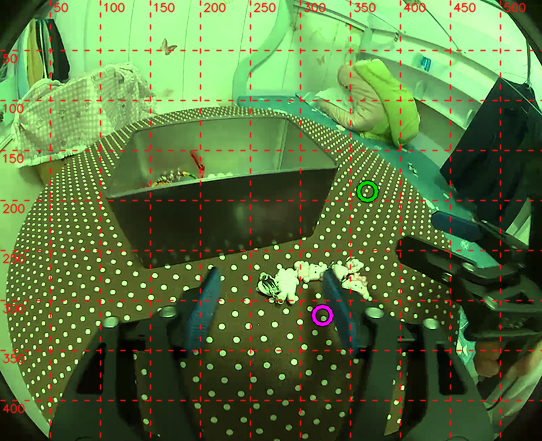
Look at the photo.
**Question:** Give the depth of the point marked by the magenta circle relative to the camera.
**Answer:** about 125 mm

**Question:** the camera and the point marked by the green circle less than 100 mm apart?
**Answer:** no

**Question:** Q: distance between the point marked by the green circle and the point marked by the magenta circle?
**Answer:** about 170 mm

